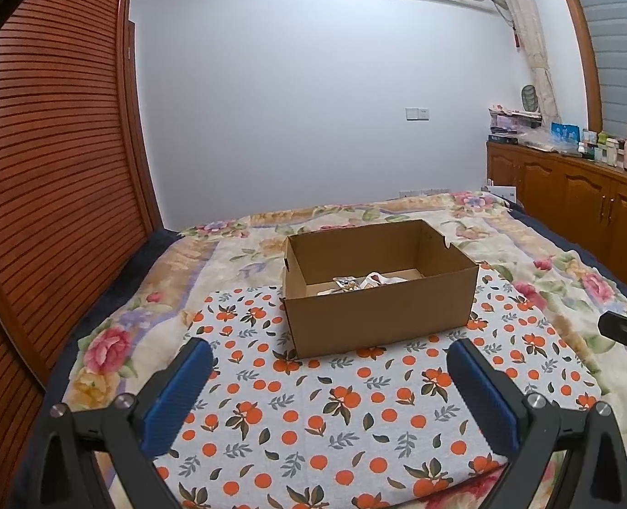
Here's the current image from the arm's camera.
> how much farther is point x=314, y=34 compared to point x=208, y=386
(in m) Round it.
1.1 metres.
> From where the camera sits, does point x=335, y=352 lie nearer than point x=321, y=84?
Yes.
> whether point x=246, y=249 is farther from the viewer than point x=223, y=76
No.
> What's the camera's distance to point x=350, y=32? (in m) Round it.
1.4 metres.
